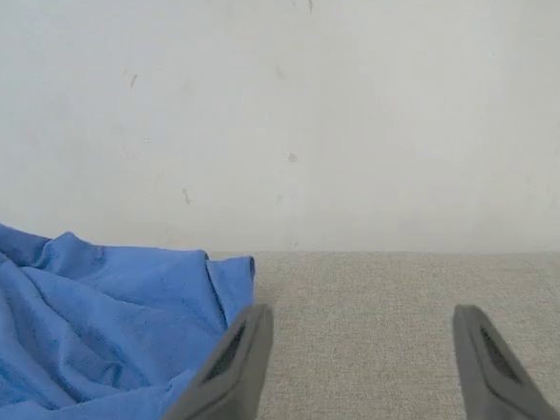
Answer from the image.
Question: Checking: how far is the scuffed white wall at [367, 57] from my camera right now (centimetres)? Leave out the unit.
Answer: 46.5

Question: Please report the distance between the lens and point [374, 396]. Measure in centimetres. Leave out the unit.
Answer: 25.8

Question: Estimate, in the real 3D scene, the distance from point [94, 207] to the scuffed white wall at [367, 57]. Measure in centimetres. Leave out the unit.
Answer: 34.9

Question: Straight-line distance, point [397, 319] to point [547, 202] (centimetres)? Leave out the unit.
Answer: 30.3

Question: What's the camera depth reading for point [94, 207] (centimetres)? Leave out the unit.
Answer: 58.6

